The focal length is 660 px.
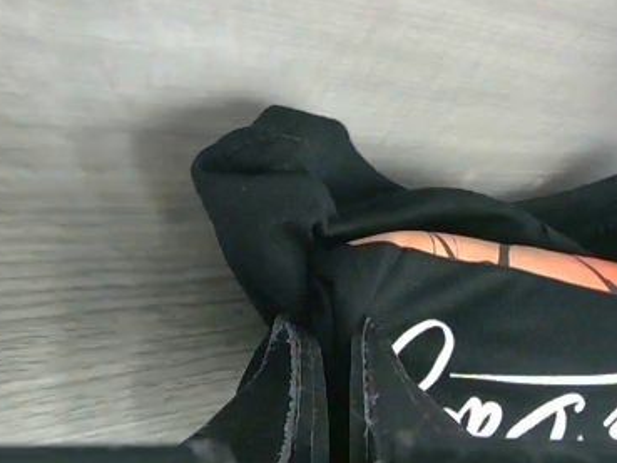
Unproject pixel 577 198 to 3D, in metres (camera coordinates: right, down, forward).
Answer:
(0.092, -0.011, 0.219)

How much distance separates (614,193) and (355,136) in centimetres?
9.9

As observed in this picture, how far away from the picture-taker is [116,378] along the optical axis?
0.168 meters

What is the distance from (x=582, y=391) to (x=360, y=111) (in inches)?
3.88

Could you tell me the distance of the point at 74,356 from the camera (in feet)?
0.528

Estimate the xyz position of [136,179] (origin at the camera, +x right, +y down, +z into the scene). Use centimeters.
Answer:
(-4.1, -1.2, 16.0)

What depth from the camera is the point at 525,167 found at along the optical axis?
22.9 cm

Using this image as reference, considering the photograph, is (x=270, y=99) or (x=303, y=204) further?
(x=270, y=99)

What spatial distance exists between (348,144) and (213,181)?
4.0 cm

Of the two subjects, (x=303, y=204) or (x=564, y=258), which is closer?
(x=303, y=204)

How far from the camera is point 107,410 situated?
0.168 metres

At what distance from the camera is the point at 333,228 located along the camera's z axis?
145mm

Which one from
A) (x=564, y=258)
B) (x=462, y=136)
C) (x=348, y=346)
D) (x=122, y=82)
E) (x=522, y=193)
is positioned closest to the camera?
(x=348, y=346)

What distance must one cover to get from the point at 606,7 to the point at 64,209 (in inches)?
7.74

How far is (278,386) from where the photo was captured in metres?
0.100

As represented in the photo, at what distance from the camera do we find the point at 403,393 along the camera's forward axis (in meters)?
0.096

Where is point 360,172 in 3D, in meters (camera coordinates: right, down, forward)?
(0.013, -0.015, 0.168)

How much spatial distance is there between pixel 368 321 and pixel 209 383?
0.204 ft

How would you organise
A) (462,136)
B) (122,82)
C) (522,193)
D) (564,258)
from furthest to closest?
(522,193), (462,136), (564,258), (122,82)

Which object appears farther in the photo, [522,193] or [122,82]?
[522,193]

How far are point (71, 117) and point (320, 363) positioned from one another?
3.20 inches

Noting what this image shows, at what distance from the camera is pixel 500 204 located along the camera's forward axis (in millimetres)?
175

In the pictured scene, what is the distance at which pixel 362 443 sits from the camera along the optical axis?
7.8 cm
